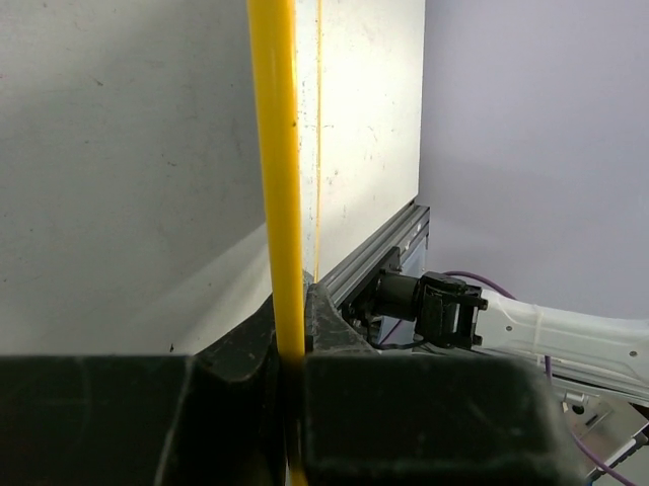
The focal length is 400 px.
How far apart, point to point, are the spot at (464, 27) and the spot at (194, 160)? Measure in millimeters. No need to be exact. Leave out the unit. 594
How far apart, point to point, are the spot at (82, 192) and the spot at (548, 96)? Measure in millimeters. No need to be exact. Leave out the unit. 686
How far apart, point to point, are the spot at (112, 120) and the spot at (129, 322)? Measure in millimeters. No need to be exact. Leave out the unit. 108
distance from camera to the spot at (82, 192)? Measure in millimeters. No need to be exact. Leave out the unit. 188
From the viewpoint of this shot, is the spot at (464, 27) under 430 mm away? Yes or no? no
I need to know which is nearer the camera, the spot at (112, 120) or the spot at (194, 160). spot at (112, 120)
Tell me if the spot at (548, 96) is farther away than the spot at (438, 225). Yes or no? no
